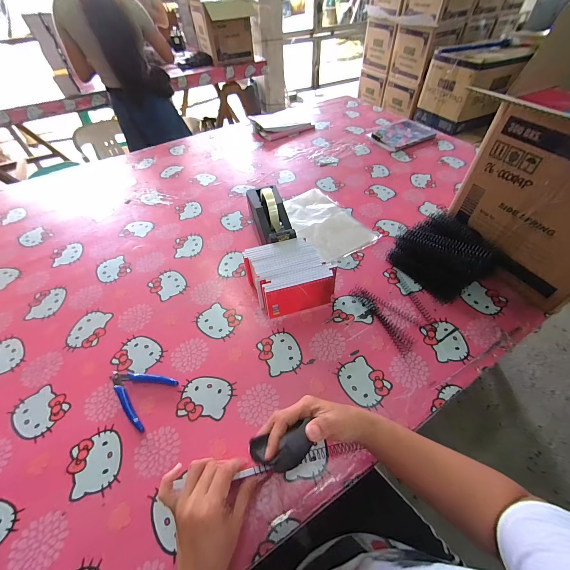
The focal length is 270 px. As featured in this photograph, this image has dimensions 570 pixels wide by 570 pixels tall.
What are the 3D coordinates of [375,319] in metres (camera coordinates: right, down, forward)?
(0.178, 0.067, 0.530)

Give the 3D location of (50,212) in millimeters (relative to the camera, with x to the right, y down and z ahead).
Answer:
(-705, -218, 809)

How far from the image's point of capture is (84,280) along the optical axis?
619 millimetres

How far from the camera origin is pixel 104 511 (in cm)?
36.3

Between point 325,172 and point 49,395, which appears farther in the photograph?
point 325,172

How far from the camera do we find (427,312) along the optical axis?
1.745 ft

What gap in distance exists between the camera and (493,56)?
1364mm

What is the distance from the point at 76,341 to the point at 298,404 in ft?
1.526

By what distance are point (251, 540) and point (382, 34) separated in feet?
8.845

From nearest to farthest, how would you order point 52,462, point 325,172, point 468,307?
point 52,462, point 468,307, point 325,172

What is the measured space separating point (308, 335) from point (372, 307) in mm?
143

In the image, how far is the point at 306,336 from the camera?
516mm

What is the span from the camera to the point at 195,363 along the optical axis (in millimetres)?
488

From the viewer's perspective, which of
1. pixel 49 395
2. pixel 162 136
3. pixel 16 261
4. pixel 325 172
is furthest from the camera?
pixel 162 136

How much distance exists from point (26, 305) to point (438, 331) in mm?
856

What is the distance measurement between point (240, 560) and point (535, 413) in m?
1.456

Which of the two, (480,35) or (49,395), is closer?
(49,395)

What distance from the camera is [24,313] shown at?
0.573m

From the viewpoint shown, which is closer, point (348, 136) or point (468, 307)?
point (468, 307)

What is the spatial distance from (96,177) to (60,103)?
1039 millimetres

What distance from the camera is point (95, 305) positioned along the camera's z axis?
0.574 m

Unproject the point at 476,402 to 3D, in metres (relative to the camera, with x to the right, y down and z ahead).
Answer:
(0.875, 0.540, 1.232)

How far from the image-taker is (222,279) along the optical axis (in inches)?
24.05
